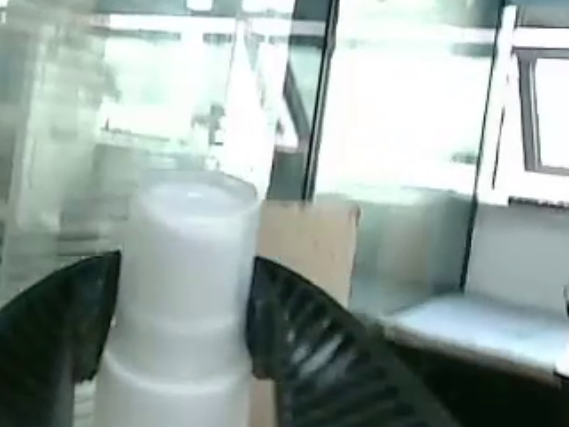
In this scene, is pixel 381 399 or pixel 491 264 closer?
pixel 381 399

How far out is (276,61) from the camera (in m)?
1.130

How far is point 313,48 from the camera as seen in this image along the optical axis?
120.4cm

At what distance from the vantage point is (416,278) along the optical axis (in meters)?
1.611

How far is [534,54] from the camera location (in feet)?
5.862

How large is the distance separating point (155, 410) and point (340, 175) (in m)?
1.188

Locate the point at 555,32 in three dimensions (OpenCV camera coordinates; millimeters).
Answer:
(588, -395, 1779)

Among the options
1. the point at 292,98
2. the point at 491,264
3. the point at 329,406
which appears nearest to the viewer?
the point at 329,406

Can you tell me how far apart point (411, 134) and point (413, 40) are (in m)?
0.173

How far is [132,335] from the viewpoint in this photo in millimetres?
130

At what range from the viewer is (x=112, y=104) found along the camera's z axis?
35.12 inches

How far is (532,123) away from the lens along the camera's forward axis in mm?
1785

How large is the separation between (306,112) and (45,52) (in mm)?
496

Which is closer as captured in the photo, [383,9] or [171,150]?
[171,150]

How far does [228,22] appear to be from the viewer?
1.030m

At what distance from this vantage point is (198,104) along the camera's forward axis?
1.008m

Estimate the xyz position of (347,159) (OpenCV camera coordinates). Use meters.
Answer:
(0.103, -0.089, 1.325)

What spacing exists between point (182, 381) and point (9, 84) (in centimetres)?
71.2

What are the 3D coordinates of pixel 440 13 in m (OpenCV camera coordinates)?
(0.298, -0.384, 1.544)

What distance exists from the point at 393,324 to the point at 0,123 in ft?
2.956

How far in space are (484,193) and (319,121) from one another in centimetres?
70.5

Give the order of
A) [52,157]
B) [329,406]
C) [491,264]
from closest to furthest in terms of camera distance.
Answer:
[329,406], [52,157], [491,264]
